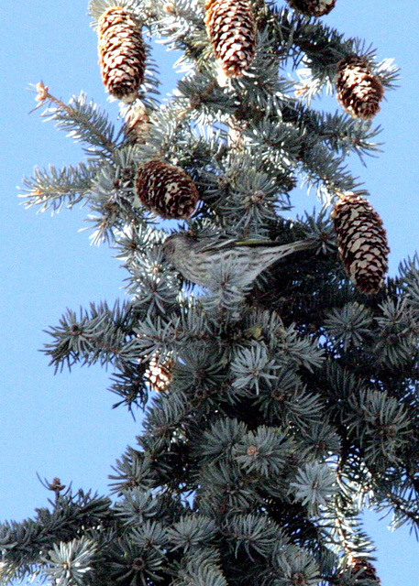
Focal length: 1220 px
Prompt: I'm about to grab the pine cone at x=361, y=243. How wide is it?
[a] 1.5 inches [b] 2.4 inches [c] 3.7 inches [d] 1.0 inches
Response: a

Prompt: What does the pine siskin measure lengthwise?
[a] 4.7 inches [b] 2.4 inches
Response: a

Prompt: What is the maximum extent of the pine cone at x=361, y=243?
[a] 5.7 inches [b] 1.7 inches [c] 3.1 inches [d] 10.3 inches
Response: c

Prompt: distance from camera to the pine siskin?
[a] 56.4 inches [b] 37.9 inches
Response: b

